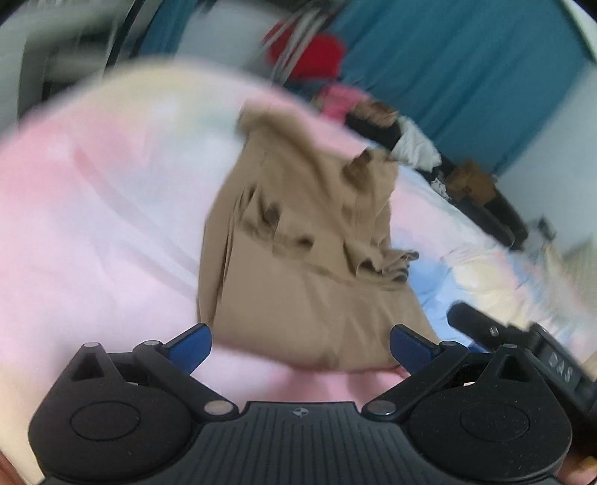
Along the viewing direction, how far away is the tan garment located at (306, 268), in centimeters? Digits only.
26.3

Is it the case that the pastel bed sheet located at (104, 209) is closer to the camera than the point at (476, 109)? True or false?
True

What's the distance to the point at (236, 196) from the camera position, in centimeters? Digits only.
27.7

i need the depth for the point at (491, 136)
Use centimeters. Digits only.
152.8

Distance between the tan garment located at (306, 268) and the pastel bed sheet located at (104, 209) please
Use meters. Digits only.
0.195

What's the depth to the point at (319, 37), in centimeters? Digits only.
93.5

